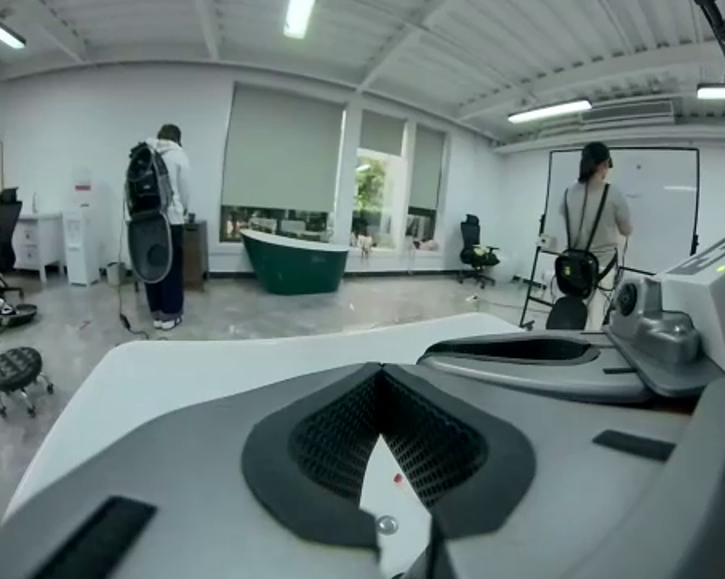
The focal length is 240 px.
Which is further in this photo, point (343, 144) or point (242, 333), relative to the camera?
point (343, 144)

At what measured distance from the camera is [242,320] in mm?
2065

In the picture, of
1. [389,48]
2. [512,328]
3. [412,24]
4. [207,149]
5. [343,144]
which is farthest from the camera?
[343,144]

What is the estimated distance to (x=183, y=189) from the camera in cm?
139.9

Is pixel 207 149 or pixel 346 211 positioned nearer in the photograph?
pixel 207 149

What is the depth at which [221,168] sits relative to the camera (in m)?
2.596

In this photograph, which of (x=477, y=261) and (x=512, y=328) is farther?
(x=477, y=261)

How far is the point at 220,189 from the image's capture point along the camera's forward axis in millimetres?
2683

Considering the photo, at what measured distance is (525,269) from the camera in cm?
399.8

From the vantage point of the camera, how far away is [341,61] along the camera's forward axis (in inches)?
87.66

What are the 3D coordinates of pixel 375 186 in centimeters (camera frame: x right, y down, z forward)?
(18.9, -159.2, 349.8)

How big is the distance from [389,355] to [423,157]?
3.729 metres

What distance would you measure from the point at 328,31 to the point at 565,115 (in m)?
3.591

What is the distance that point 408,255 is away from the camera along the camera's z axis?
394.3cm

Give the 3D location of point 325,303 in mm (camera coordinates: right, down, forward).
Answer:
(-403, 153, 2671)

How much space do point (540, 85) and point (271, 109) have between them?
11.446ft

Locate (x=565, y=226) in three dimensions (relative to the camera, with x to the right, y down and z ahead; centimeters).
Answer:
(120.3, -33.2, 112.3)

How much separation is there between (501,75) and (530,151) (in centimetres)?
233.1

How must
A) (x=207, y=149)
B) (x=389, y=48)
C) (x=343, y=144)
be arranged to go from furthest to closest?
(x=343, y=144)
(x=207, y=149)
(x=389, y=48)

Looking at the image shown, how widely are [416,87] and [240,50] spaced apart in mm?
2445

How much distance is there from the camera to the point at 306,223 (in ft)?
11.075

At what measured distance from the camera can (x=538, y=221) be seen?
3607 mm

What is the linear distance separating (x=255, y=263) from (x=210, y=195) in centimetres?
114.3
